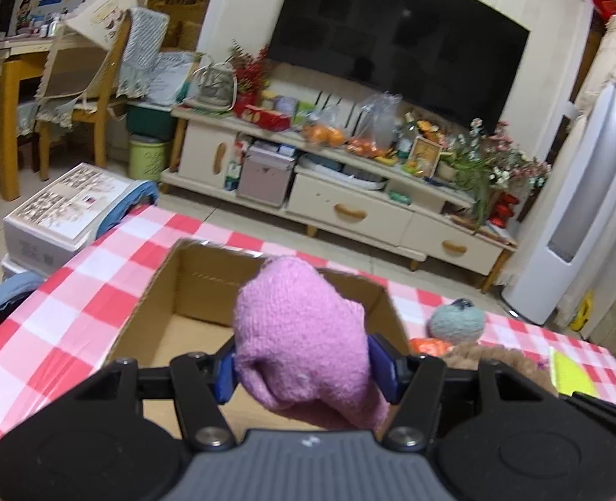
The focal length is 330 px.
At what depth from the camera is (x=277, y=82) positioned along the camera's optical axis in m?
1.397

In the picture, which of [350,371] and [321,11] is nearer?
[350,371]

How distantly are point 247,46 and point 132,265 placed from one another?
4.514 ft

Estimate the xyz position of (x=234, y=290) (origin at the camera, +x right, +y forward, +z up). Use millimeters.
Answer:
(-71, 308, -38)

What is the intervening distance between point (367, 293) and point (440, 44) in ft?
4.670

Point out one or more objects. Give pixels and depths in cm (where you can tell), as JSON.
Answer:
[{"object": "brown plush", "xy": [501, 359]}, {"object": "open cardboard box", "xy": [189, 280], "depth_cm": 29.9}, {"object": "purple knitted soft toy", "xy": [298, 332], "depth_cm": 11.5}, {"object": "green sponge", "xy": [568, 370], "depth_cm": 28.9}, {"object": "TV cabinet", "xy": [355, 205], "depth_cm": 134.5}]

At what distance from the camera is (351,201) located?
1338mm

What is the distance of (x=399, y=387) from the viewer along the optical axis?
0.096 metres

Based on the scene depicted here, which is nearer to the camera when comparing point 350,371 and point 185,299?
point 350,371

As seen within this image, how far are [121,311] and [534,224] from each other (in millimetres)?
1635

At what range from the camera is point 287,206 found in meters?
1.371

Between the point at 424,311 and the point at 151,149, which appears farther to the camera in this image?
the point at 151,149

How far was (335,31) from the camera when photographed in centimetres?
122.1

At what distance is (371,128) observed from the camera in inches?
51.07

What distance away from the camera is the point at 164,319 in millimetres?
281

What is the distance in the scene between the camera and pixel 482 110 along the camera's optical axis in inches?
51.39

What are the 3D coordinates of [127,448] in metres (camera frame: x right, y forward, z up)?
(-0.037, 0.050, -0.040)

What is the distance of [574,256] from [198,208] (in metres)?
1.774
